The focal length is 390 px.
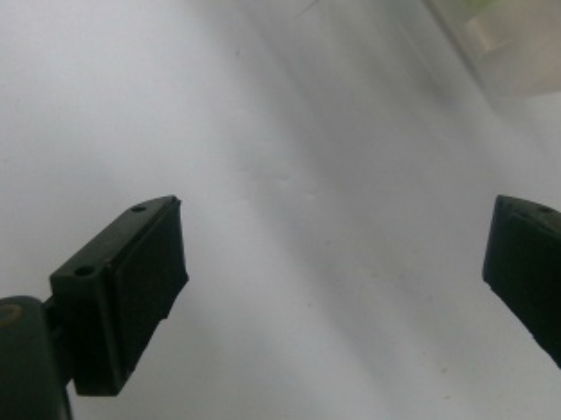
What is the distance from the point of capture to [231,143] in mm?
173

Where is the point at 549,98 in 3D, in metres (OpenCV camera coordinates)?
(0.122, -0.051, 0.169)

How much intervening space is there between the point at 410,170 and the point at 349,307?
7.0cm

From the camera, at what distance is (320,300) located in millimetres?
184

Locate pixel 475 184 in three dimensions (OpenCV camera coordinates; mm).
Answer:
(90, -12, 176)

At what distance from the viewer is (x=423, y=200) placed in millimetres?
177

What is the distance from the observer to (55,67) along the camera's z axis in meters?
0.168

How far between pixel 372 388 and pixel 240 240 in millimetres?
98

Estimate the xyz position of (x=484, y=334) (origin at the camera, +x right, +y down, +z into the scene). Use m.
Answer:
(0.101, 0.061, 0.188)

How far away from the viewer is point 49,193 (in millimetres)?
175

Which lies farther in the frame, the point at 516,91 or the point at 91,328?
the point at 516,91

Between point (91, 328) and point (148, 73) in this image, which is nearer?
point (91, 328)

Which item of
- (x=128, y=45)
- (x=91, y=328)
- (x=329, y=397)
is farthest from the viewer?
(x=329, y=397)

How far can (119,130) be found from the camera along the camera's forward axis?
172 mm

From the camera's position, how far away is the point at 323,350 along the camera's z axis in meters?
0.187

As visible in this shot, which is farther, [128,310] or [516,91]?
[516,91]

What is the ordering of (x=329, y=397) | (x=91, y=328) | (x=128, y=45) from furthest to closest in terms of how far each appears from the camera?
(x=329, y=397), (x=128, y=45), (x=91, y=328)

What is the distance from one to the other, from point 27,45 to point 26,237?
0.266ft

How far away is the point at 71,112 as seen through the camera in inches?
6.71

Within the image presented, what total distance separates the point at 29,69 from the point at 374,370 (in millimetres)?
204

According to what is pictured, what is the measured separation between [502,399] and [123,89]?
23.4cm

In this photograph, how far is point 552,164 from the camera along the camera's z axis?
174 millimetres

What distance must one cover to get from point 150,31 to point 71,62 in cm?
3.6
